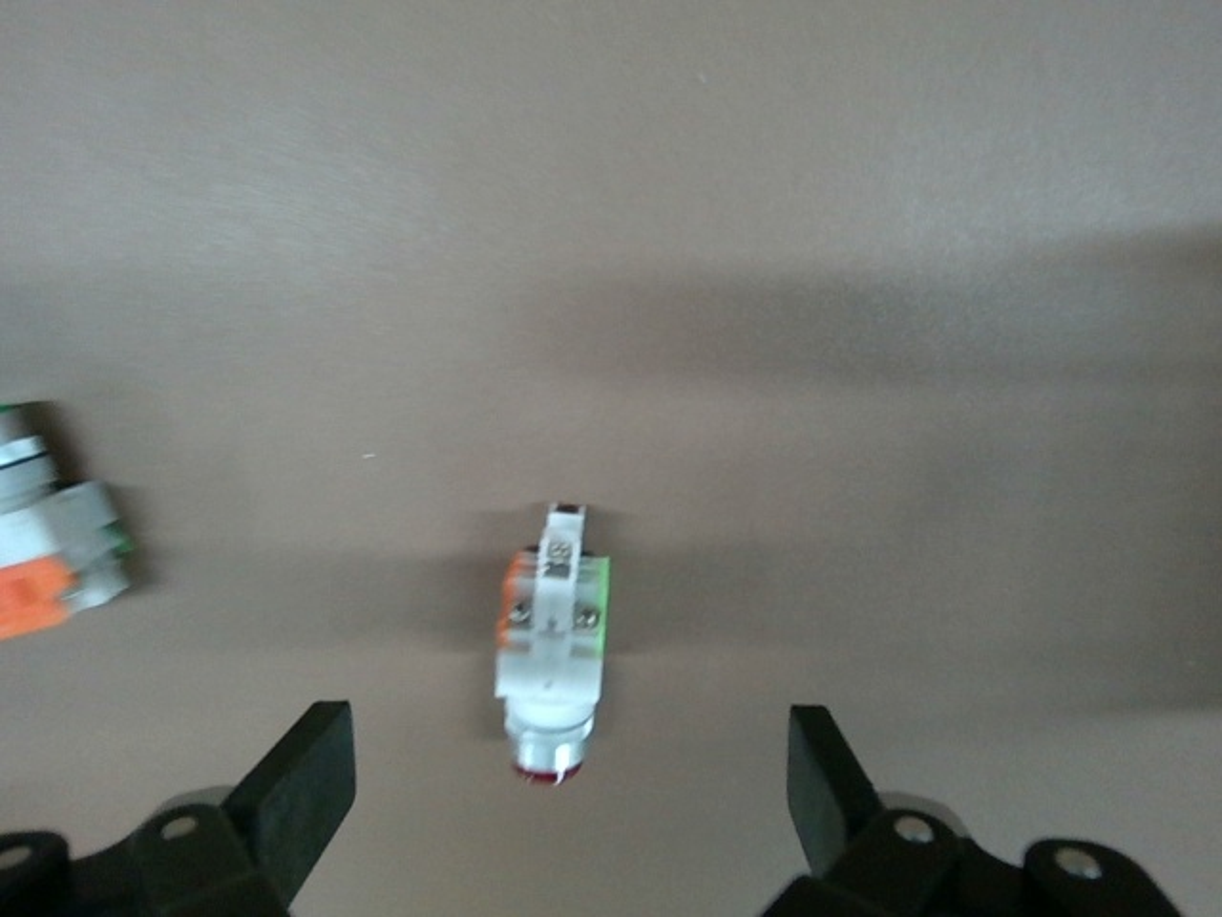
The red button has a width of 0.031 meters.
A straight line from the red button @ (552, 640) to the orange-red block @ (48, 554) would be 0.142 meters long.
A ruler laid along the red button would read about 0.085 meters.
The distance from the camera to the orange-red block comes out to 0.203 meters.
